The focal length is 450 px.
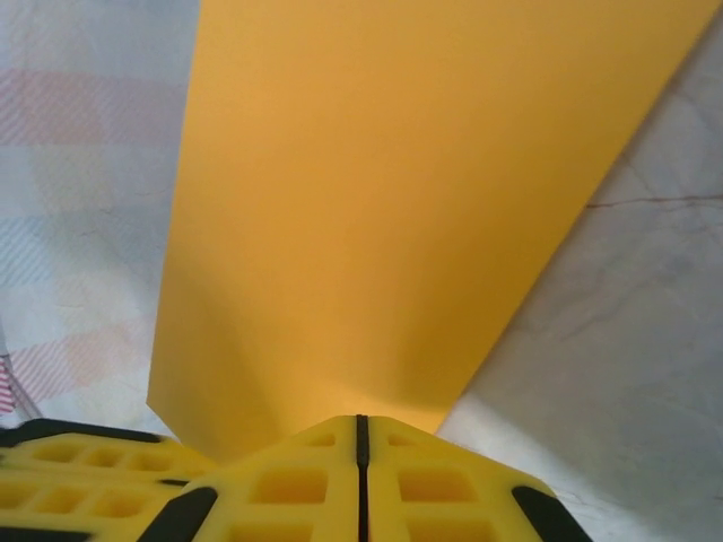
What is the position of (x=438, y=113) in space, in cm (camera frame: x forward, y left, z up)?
(8.4, -1.6, 3.0)

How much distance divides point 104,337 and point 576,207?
0.909 feet

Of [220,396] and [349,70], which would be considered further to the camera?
[220,396]

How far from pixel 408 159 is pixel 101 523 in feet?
0.329

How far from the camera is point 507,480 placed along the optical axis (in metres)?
0.064

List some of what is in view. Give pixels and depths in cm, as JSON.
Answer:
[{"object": "paper", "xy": [373, 203], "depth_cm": 9.9}]

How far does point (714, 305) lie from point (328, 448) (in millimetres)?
65

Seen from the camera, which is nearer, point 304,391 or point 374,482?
point 374,482

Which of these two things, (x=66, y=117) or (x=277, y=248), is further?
(x=66, y=117)

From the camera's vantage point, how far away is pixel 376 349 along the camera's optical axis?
4.38 inches

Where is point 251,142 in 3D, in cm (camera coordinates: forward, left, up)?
(10.7, 2.5, 3.1)

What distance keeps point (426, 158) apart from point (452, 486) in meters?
0.060

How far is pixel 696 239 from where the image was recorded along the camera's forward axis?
2.65 inches

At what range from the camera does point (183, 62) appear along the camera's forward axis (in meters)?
0.149

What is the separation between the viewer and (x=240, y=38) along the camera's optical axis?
0.097m

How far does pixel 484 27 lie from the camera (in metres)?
0.074

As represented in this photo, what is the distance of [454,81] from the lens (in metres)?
0.080

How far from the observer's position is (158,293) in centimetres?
20.3
